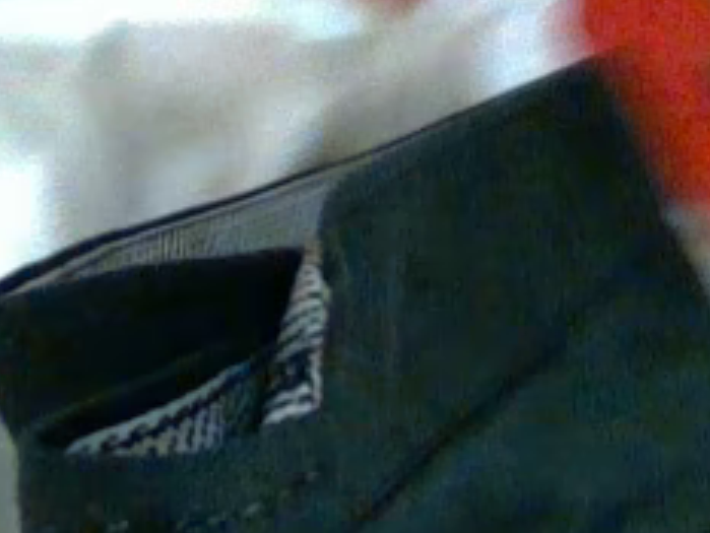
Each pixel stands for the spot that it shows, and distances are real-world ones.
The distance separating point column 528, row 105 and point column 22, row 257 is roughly 14.2 centimetres.
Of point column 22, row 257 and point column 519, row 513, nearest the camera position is point column 22, row 257.
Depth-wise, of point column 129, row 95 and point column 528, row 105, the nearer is point column 129, row 95.
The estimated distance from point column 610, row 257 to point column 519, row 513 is 7.5 centimetres.
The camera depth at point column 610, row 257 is 28.4 centimetres.
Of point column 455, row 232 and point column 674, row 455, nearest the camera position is point column 455, row 232.
